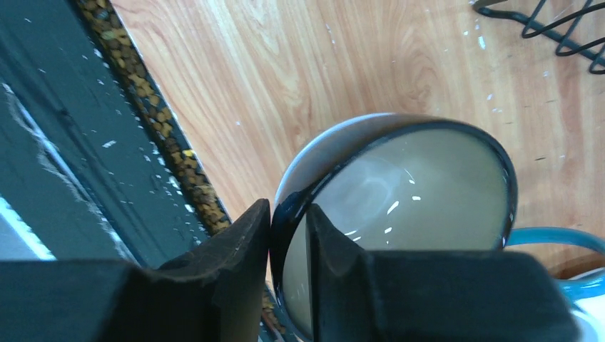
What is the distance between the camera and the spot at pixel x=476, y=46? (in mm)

203

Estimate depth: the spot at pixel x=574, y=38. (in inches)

8.0

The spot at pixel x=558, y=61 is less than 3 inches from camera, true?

No

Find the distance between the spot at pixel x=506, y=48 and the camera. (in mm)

205

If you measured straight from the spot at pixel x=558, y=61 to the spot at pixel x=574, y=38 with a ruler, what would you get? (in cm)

1.6

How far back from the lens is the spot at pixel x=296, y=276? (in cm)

14.0

